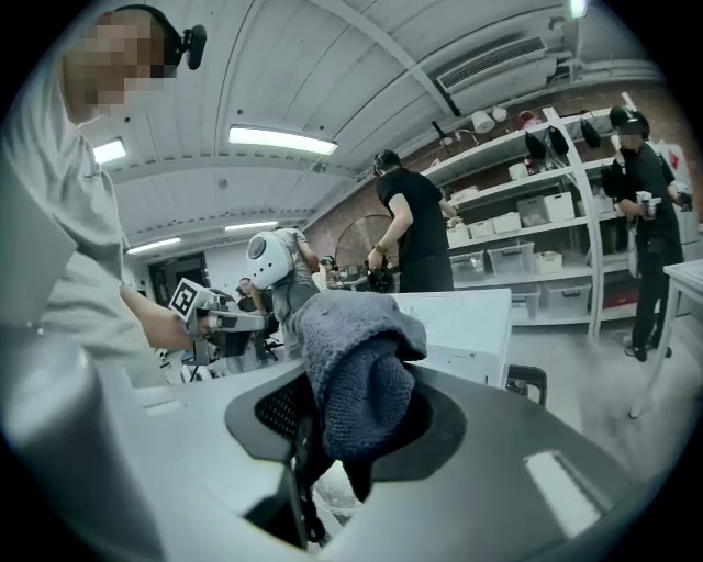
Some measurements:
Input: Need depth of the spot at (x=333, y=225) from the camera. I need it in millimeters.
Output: It's roughly 3995 mm from the lens.
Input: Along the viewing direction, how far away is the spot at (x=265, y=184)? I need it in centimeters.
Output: Estimated at 266.3 cm.
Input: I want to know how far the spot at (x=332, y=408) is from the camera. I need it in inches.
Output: The depth is 2.6 in.
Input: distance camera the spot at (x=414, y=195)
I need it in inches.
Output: 32.9 in, roughly.
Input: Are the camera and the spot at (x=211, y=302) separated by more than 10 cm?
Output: yes
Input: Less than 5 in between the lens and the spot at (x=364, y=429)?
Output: yes
